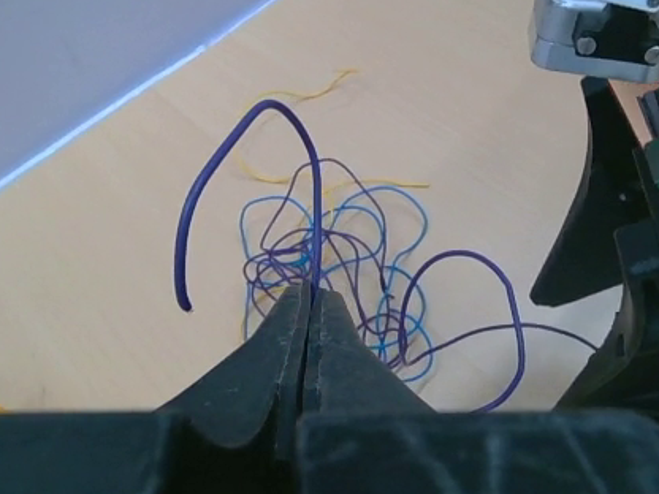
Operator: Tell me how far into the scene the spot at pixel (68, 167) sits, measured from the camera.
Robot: 536 millimetres.
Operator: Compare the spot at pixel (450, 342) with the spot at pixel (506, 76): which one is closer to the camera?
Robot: The spot at pixel (450, 342).
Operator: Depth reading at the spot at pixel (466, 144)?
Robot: 477 millimetres.
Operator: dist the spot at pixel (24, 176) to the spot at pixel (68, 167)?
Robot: 41 millimetres.
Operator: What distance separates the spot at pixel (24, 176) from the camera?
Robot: 539 millimetres.
